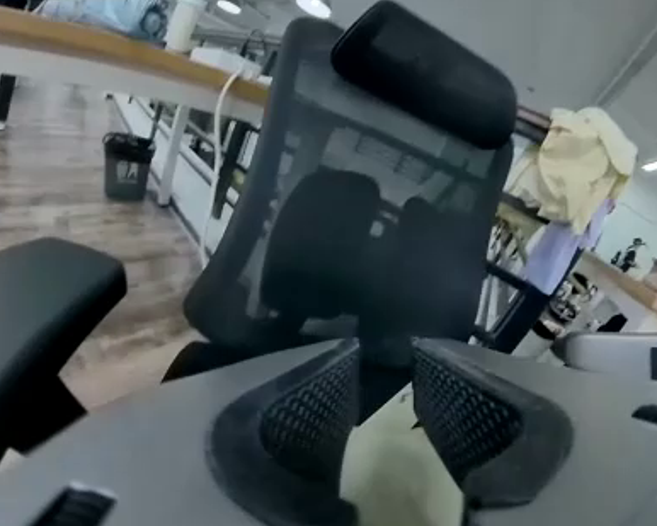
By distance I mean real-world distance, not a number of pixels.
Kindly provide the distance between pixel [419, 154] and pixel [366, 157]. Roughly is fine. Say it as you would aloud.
ten centimetres
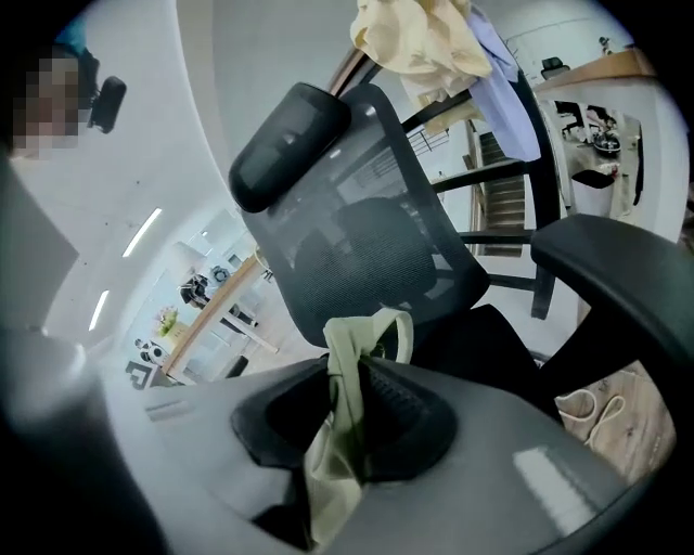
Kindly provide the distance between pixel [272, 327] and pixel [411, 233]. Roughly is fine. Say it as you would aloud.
two hundred twenty-two centimetres
